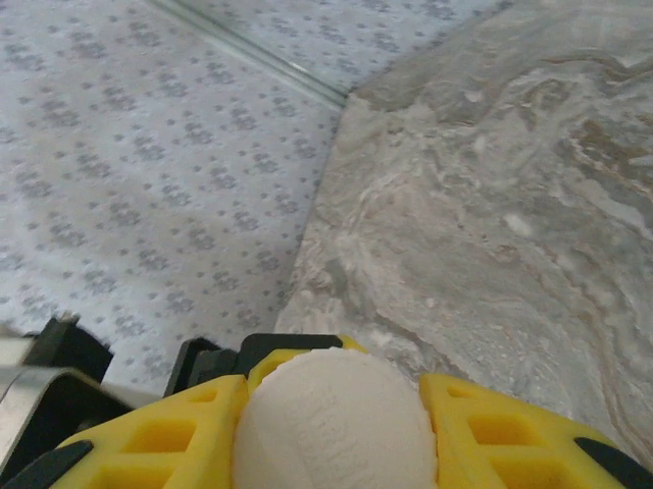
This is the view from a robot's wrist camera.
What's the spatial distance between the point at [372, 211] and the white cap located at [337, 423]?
486 mm
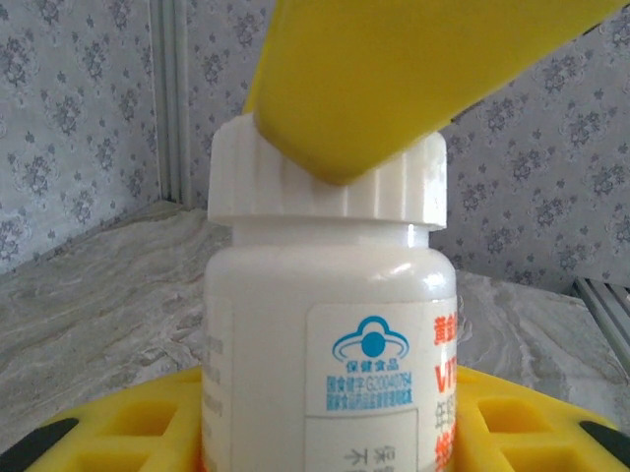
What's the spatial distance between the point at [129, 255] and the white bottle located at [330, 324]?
535 mm
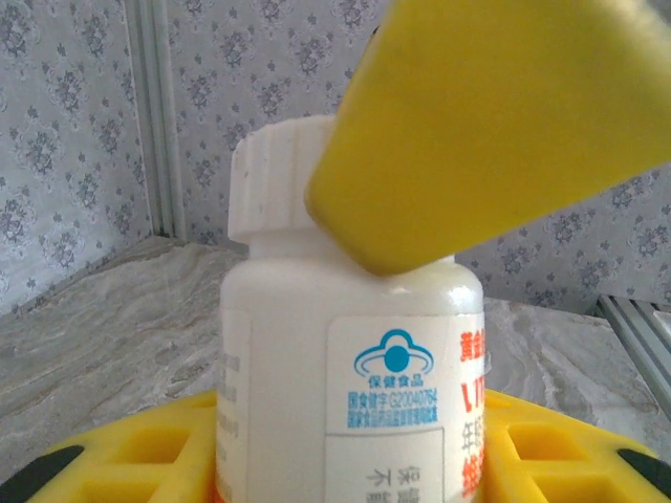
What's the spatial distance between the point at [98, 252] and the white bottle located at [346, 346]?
659 mm
